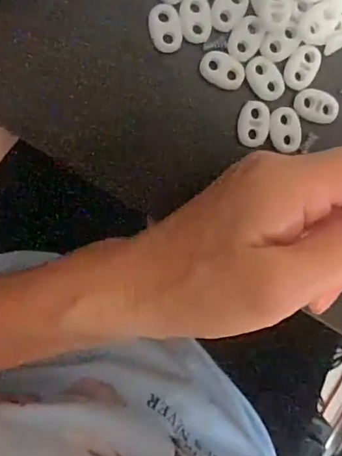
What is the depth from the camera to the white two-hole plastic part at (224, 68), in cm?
23.6
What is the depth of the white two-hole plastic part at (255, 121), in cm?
23.9
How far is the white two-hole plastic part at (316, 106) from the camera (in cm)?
24.1
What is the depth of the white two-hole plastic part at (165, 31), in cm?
23.2
